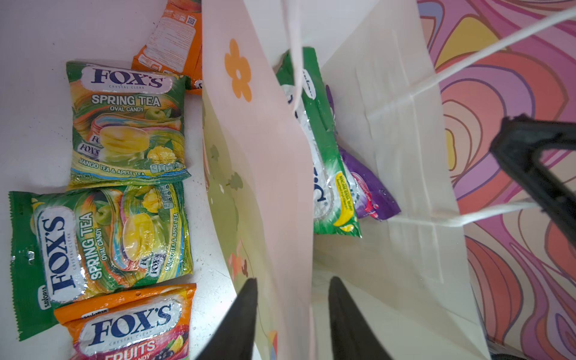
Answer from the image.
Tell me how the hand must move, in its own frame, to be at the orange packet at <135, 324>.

left by 0.173 metres; down by 0.154 metres; forward by 0.074 metres

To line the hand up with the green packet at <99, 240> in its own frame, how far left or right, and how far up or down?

left by 0.214 metres; down by 0.075 metres

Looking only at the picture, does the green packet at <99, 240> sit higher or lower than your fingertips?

higher

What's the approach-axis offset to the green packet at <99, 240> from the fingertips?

approximately 0.115 metres

